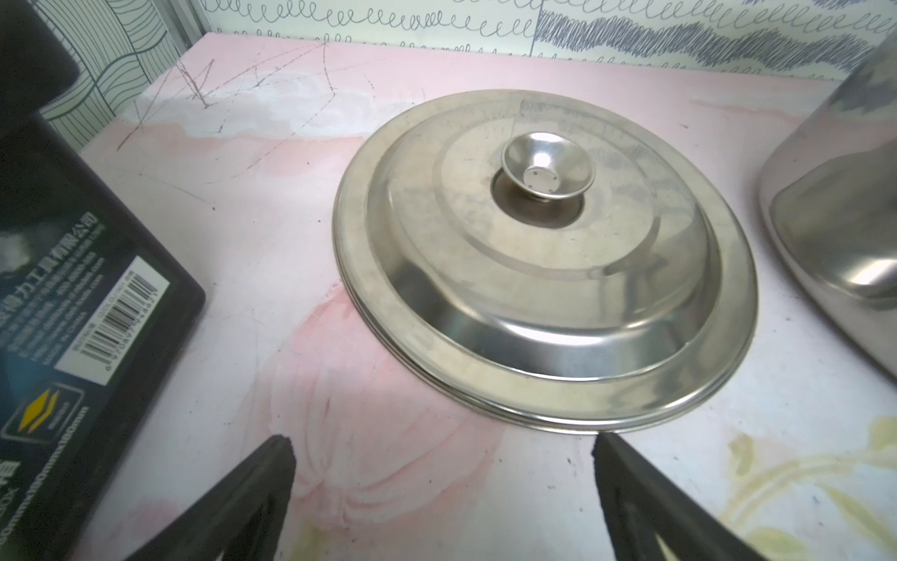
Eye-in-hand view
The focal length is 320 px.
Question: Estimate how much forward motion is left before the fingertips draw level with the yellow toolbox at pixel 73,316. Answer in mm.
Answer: About 22 mm.

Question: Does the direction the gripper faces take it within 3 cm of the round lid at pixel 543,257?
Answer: No.

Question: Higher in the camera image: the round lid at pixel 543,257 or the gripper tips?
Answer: The round lid at pixel 543,257.

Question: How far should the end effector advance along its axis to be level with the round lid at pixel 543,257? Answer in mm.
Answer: About 94 mm.

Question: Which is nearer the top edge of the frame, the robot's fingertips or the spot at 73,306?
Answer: The spot at 73,306.

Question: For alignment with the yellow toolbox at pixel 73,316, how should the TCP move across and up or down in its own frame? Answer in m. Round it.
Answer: Left by 0.12 m / up by 0.03 m.

